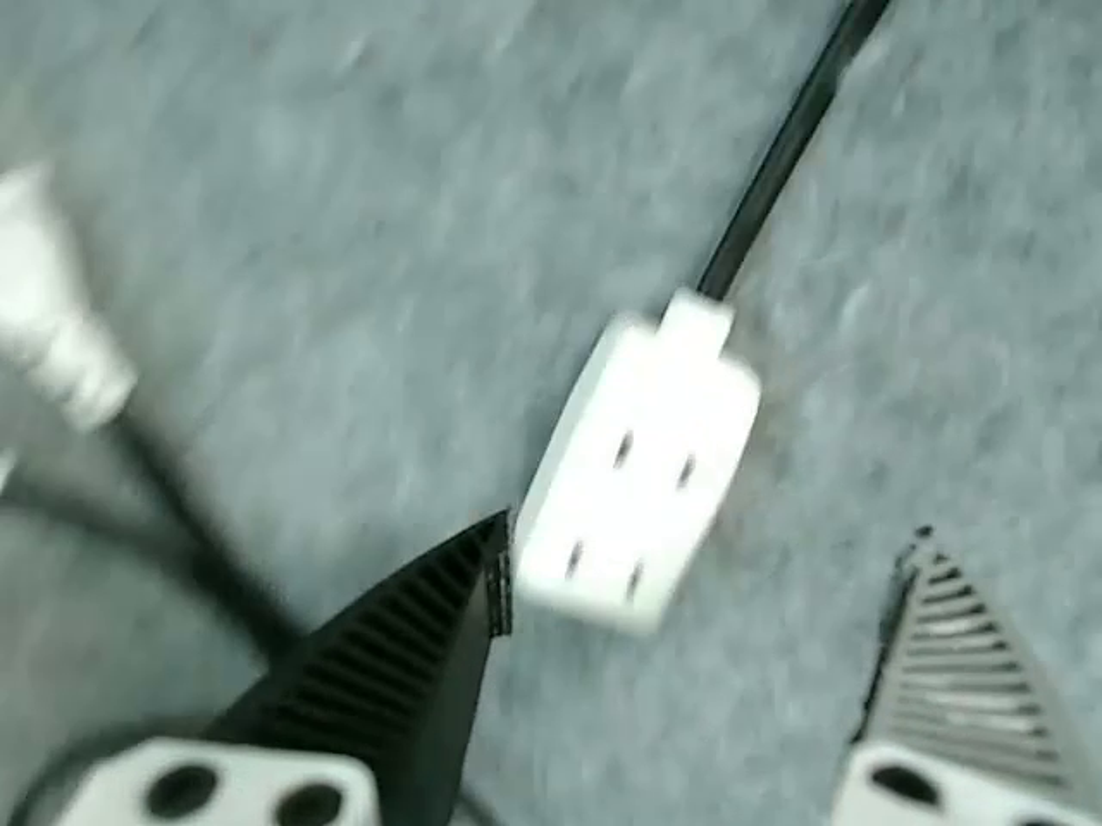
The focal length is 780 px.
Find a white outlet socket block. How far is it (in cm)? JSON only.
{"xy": [636, 462], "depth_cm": 14.7}
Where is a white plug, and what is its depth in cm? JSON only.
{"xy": [52, 346], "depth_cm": 14.6}
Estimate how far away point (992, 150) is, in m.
0.134
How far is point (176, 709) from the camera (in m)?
0.182
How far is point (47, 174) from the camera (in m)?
0.134
